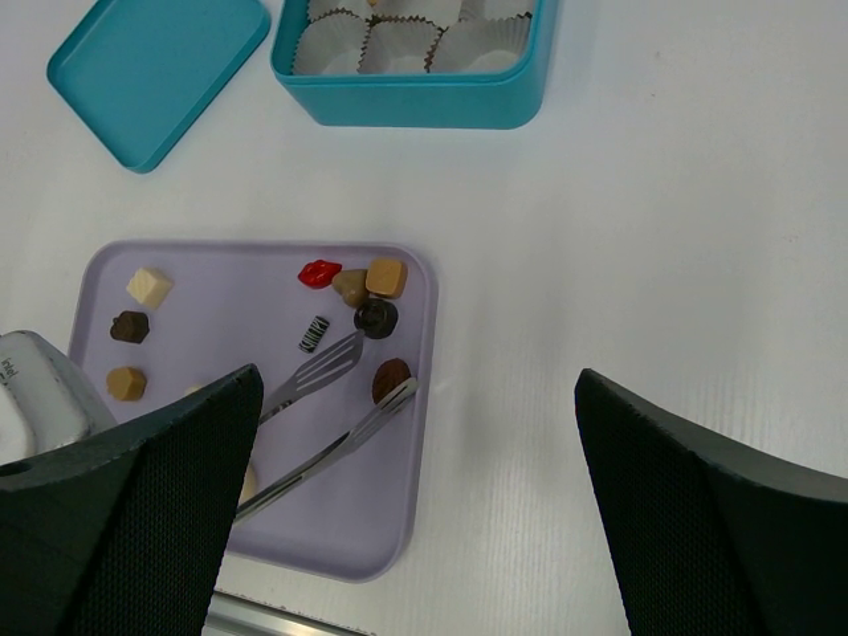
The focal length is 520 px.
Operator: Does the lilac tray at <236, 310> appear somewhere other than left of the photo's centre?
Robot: No
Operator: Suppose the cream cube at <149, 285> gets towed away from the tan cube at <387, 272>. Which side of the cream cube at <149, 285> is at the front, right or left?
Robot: Left
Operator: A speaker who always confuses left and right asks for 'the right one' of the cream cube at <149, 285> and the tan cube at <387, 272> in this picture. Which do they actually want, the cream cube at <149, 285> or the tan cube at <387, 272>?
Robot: The cream cube
